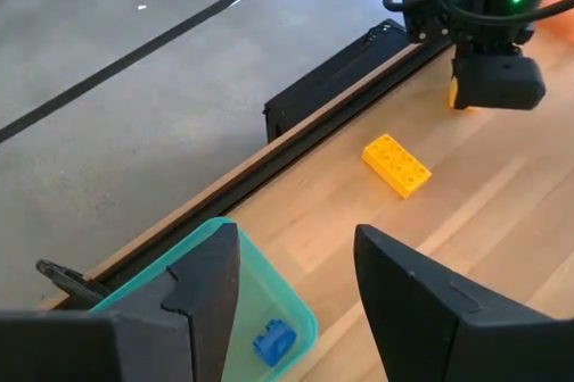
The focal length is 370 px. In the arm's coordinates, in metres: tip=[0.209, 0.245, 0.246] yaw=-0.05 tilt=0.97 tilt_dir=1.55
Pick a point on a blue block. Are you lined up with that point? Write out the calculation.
Blue block: at (273, 343)
Spot straight below the gripper: (285, 365)
Gap right in the picture ≈ -0.009 m
Gap up in the picture ≈ 0.012 m
Picture right, in the arm's axes = (cos(yaw), sin(yaw)) = (cos(-0.05), sin(-0.05)) = (0.999, -0.050)
Picture up, in the arm's axes = (-sin(yaw), cos(yaw)) = (0.050, 0.999)
Move = gap right · picture right + gap up · picture up = -0.009 · (0.999, -0.050) + 0.012 · (0.050, 0.999) = (-0.008, 0.012) m
New position = tip + move = (0.209, 0.245) + (-0.008, 0.012) = (0.201, 0.257) m
Distance to move = √((-0.008)² + 0.012²) = 0.014 m
Lined up (within 0.02 m)? 0.014 < 0.02, so yes
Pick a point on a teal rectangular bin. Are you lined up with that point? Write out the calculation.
Teal rectangular bin: at (268, 301)
Spot straight below the gripper: (285, 365)
Gap right in the picture ≈ -0.014 m
Gap up in the picture ≈ 0.057 m
Picture right, in the arm's axes = (cos(yaw), sin(yaw)) = (cos(-0.05), sin(-0.05)) = (0.999, -0.050)
Picture up, in the arm's axes = (-sin(yaw), cos(yaw)) = (0.050, 0.999)
Move = gap right · picture right + gap up · picture up = -0.014 · (0.999, -0.050) + 0.057 · (0.050, 0.999) = (-0.011, 0.058) m
New position = tip + move = (0.209, 0.245) + (-0.011, 0.058) = (0.198, 0.303) m
Distance to move = √((-0.011)² + 0.058²) = 0.059 m
Lined up (within 0.02 m)? 0.059 ≥ 0.02, so no
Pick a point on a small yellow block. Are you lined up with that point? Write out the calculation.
Small yellow block: at (404, 173)
Spot straight below the gripper: (285, 365)
Gap right in the picture ≈ 0.126 m
Gap up in the picture ≈ 0.177 m
Picture right, in the arm's axes = (cos(yaw), sin(yaw)) = (cos(-0.05), sin(-0.05)) = (0.999, -0.050)
Picture up, in the arm's axes = (-sin(yaw), cos(yaw)) = (0.050, 0.999)
Move = gap right · picture right + gap up · picture up = 0.126 · (0.999, -0.050) + 0.177 · (0.050, 0.999) = (0.135, 0.171) m
New position = tip + move = (0.209, 0.245) + (0.135, 0.171) = (0.344, 0.416) m
Distance to move = √(0.135² + 0.171²) = 0.218 m
Lined up (within 0.02 m)? 0.218 ≥ 0.02, so no
